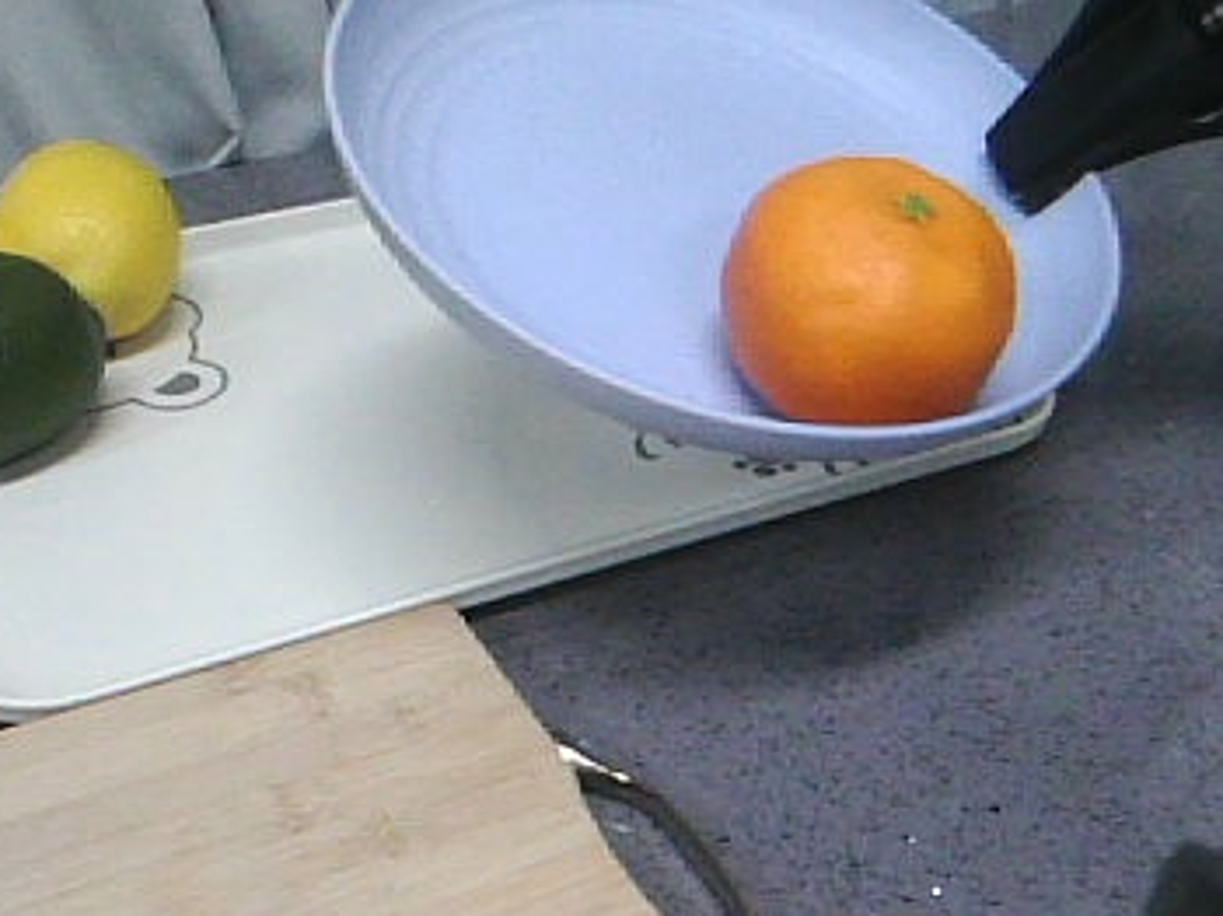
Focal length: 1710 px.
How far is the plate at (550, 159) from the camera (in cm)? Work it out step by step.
Actual span ≈ 22.0 cm
Edge pixels: (338, 31), (1104, 338)
Span in pixels = √((1104 − 338)² + (338 − 31)²) = 825 px
Depth = focal length × actual span ÷ span in pixels = 1710 × 22.0 ÷ 825 = 45.6 cm
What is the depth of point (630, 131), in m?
0.51
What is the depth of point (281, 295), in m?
0.67
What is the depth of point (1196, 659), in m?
0.50
